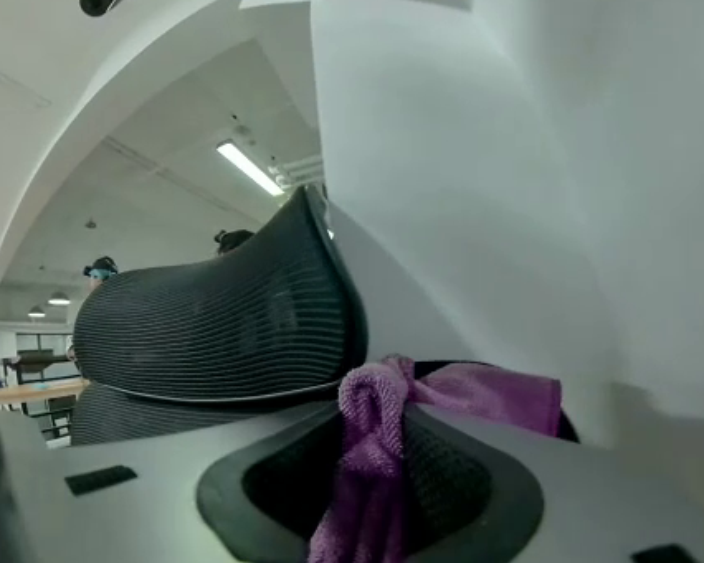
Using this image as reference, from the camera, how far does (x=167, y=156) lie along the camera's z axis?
2.620m

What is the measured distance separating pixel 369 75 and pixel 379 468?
12.41 inches

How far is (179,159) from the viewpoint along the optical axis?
2732 mm

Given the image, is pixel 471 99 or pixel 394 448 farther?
pixel 471 99

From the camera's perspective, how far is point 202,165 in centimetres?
296.1

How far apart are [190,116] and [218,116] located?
0.304 m

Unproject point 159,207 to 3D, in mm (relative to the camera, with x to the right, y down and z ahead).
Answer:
(-3102, -1191, 3497)

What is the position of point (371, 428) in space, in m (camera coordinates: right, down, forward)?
(0.007, 0.063, 0.097)

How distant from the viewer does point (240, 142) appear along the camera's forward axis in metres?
2.415

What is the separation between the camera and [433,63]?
0.662 ft

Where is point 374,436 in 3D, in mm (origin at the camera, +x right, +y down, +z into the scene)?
(8, 66, 96)

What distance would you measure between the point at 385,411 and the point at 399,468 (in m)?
0.026

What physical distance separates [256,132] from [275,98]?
548 mm

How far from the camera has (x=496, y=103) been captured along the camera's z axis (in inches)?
7.09

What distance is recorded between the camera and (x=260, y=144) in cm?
281.0

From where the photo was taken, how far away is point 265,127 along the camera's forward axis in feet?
8.382

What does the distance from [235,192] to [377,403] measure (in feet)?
14.156

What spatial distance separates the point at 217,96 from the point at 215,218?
8.626 ft

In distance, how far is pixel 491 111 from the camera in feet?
0.594
